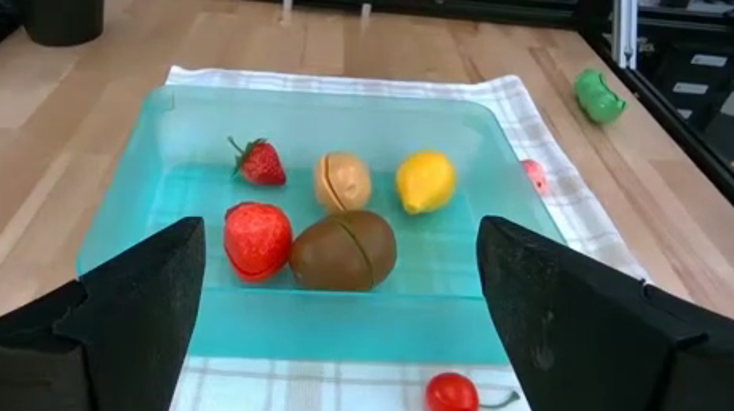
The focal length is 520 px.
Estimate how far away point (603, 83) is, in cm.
52.7
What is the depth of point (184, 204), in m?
0.379
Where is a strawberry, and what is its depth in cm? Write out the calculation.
Position in the image: (257, 161)
Endpoints: (255, 183), (257, 138)
Apparent size = √((257 − 255)² + (183 − 138)²) = 45 px
Actual size ≈ 3.4 cm
Distance = focal length × actual size / apparent size = 520 × 3.4 / 45 = 39.3 cm
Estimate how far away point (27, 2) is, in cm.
53.7
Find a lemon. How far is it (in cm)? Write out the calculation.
Position in the image: (425, 177)
Endpoints: (397, 190), (455, 171)
Apparent size = √((455 − 397)² + (190 − 171)²) = 61 px
Actual size ≈ 4.3 cm
Distance = focal length × actual size / apparent size = 520 × 4.3 / 61 = 36.7 cm
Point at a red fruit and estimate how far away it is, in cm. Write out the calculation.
Position in the image: (257, 227)
Endpoints: (224, 242), (291, 242)
Apparent size = 291 − 224 = 67 px
Actual size ≈ 4.0 cm
Distance = focal length × actual size / apparent size = 520 × 4.0 / 67 = 31.0 cm
